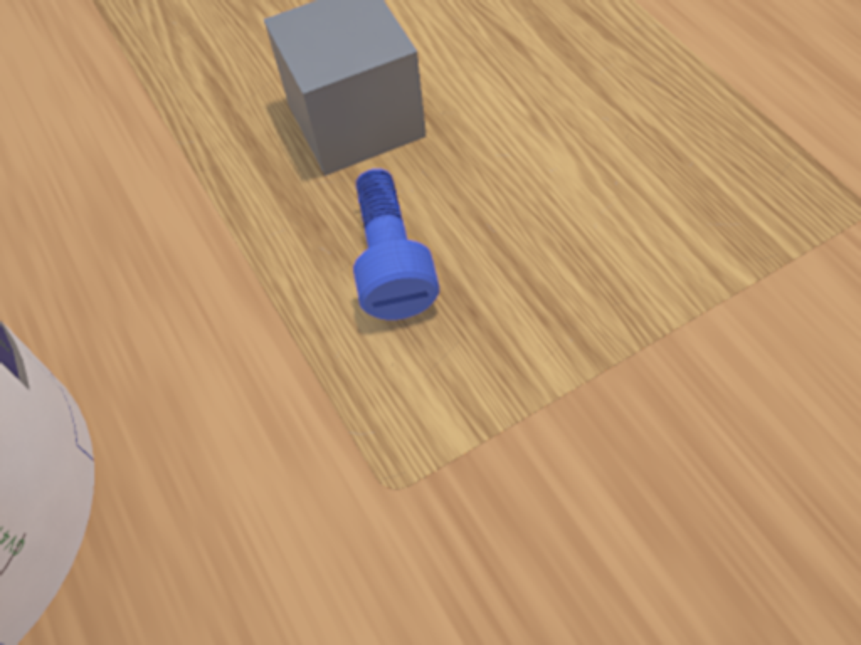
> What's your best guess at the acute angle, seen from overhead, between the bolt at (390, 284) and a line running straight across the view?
78 deg
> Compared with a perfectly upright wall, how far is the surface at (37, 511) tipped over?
0 deg
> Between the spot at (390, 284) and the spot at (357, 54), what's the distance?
9.8 cm
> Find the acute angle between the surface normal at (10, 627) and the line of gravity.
90 deg
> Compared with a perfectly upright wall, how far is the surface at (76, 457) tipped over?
0 deg
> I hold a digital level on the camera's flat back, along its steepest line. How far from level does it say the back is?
31 deg
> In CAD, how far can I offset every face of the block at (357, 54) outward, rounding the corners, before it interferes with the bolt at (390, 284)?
2.4 cm
